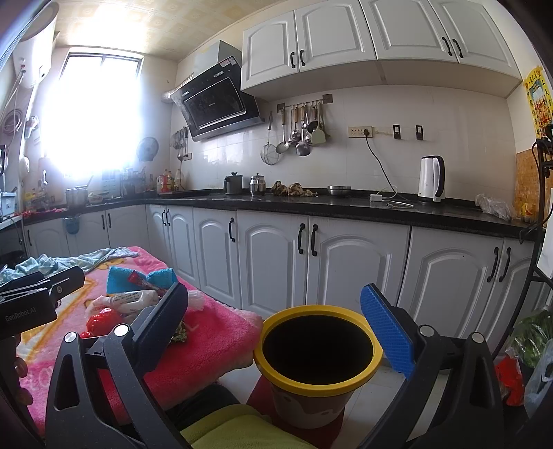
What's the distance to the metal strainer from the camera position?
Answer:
1512 mm
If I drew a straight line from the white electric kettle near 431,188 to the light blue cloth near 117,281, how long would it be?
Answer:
1213 mm
